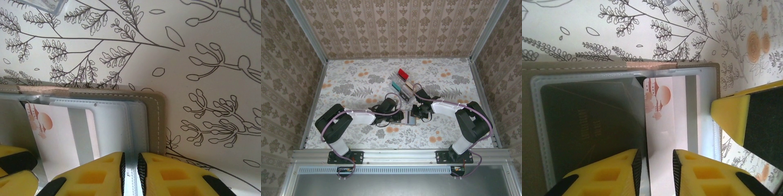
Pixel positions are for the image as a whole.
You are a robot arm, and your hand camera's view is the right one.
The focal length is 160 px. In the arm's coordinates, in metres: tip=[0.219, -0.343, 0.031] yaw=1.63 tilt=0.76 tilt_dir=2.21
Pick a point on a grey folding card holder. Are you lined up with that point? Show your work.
Grey folding card holder: at (583, 130)
Going straight down, the gripper lands at: (642, 149)
Error right in the picture ≈ -0.036 m
Error up in the picture ≈ 0.018 m
Picture right, in the arm's axes = (cos(yaw), sin(yaw)) = (cos(1.63), sin(1.63)) = (-0.059, 0.998)
Picture up, in the arm's axes = (-sin(yaw), cos(yaw)) = (-0.998, -0.059)
Move = error right × picture right + error up × picture up = -0.036 × (-0.059, 0.998) + 0.018 × (-0.998, -0.059) = (-0.016, -0.037) m
New position = tip + move = (0.219, -0.343) + (-0.016, -0.037) = (0.203, -0.380) m
Distance to move = √((-0.016)² + (-0.037)²) = 0.040 m
Lined up (within 0.02 m)? 0.040 ≥ 0.02, so no
